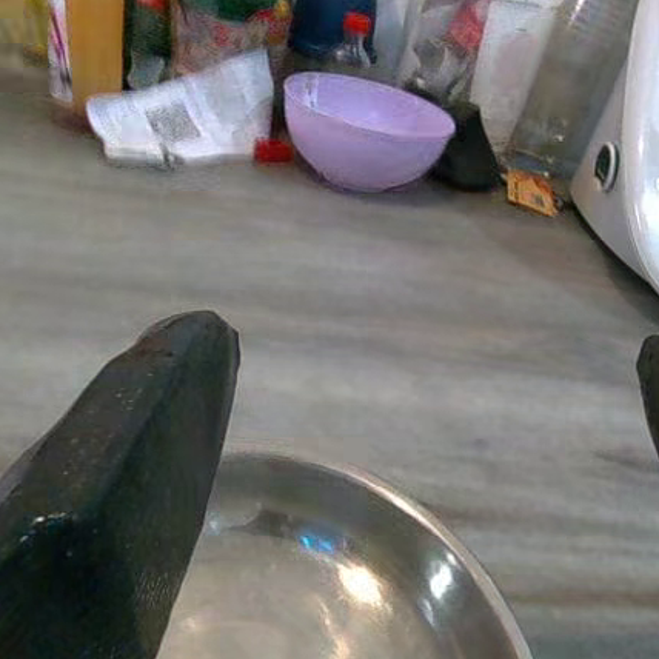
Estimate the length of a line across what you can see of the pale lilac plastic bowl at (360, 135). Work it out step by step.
Real span ≈ 12.4 cm
Edges: (286, 119), (441, 153)
Apparent span = √((441 − 286)² + (153 − 119)²) = 159 px
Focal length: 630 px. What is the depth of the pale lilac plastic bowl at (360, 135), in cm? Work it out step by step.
Depth = focal length × real span / apparent span = 630 × 12.4 / 159 = 49.1 cm
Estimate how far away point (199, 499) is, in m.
0.085
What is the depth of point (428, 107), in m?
0.546
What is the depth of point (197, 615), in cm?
19.0
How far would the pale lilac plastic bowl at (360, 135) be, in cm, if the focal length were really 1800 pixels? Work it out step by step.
Depth = focal length × real span / apparent span = 1800 × 12.4 / 159 = 140.4 cm
